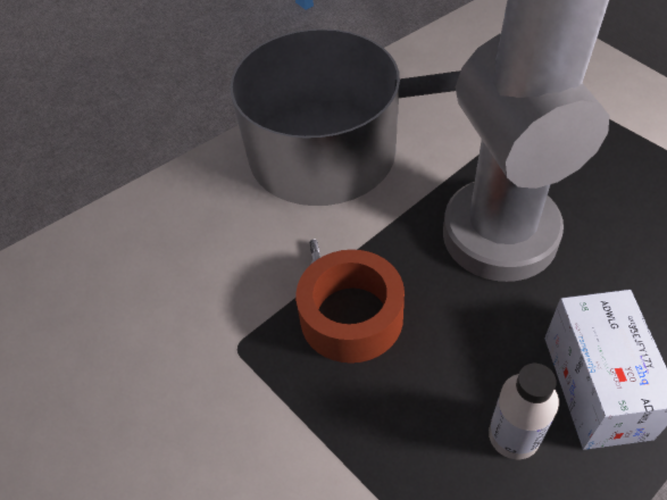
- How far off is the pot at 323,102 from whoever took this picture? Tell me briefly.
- Roughly 92.7 centimetres.
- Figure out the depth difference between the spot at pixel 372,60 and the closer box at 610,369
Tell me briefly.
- Depth difference is 26.8 centimetres.
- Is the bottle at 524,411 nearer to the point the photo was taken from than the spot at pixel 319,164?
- yep
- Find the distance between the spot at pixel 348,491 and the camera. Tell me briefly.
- 60.2 centimetres, roughly.
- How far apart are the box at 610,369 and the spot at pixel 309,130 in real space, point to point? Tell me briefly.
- 49.9 centimetres or so.
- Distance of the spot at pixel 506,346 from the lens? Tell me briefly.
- Depth: 68.2 centimetres.
